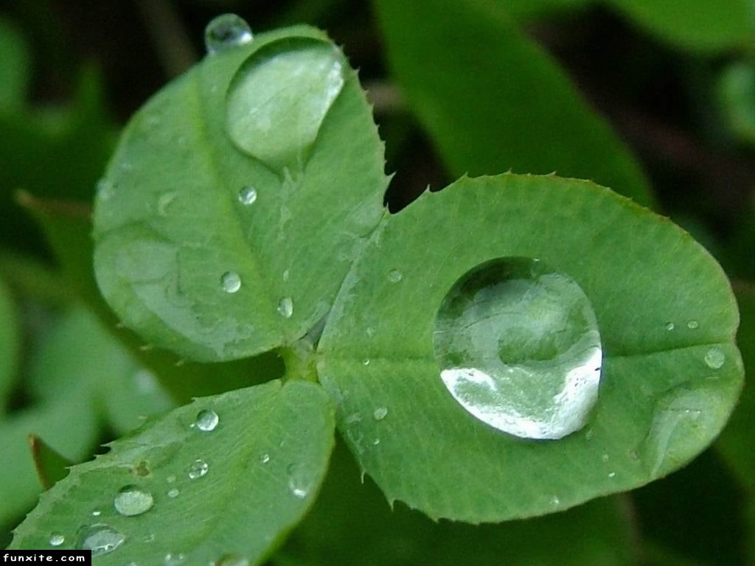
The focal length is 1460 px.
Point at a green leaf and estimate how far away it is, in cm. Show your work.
Position in the image: (629, 322)
Endpoints: (321, 374), (734, 325)
Apparent span = sqrt((734 - 321)^2 + (374 - 325)^2) = 416 px
Real span: about 1.3 cm
Depth = focal length * real span / apparent span = 1460 * 1.3 / 416 = 4.6 cm
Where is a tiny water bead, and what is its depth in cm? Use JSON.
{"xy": [520, 348], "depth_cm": 4.5}
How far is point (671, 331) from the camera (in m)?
0.045
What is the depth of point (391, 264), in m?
0.047
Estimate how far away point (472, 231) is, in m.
0.046
